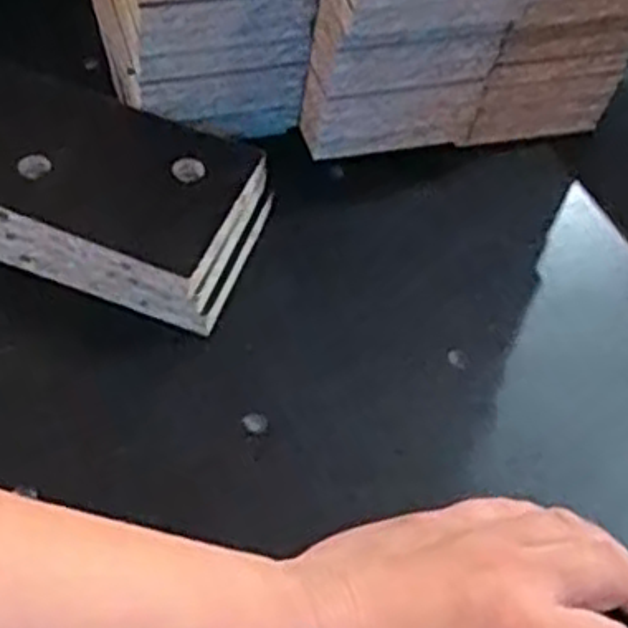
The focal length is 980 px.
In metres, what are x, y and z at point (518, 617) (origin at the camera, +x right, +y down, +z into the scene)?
(0.067, 0.100, 0.349)

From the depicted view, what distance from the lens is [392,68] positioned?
1.631ft

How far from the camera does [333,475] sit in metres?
0.442

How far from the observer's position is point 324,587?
360 millimetres

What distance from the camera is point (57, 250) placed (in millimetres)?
458

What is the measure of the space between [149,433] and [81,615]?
14.1 centimetres

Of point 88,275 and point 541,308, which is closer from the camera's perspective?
point 88,275

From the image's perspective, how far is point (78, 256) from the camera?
0.455 m

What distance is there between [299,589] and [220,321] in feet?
0.531

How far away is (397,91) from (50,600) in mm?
323

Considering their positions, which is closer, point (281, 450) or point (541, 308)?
point (281, 450)

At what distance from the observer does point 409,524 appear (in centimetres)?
40.1

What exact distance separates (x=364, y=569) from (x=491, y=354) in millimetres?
157

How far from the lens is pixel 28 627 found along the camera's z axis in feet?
0.938

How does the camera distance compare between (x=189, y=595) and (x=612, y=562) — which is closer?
(x=189, y=595)

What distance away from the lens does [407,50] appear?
48.9 cm

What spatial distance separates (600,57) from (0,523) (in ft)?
1.356

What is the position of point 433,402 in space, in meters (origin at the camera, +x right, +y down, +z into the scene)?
(0.055, 0.040, 0.475)

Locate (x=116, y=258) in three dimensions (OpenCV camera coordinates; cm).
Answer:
(-9.1, -2.5, 44.7)

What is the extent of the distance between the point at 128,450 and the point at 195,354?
0.209 ft

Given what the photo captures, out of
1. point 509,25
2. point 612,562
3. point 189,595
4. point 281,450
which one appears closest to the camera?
point 189,595

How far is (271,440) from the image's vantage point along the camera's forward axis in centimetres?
44.7

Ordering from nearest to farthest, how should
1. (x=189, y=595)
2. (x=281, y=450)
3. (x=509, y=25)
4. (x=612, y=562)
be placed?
(x=189, y=595), (x=612, y=562), (x=281, y=450), (x=509, y=25)
